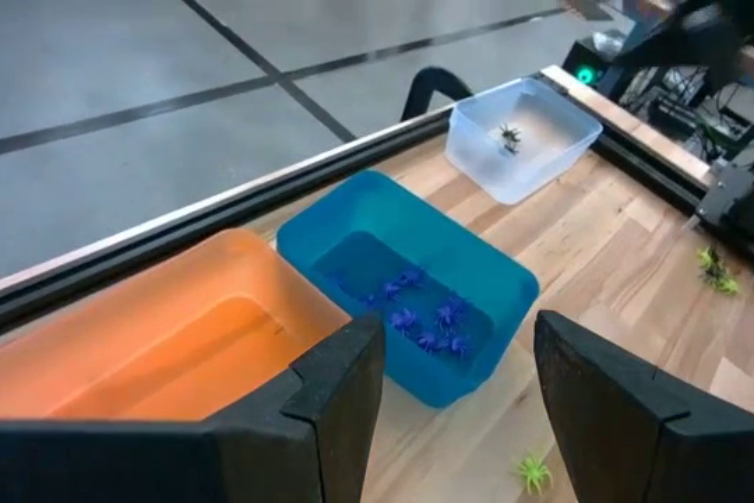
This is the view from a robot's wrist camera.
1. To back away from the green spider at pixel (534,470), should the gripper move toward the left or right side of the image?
left
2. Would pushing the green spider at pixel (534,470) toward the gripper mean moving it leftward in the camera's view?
yes
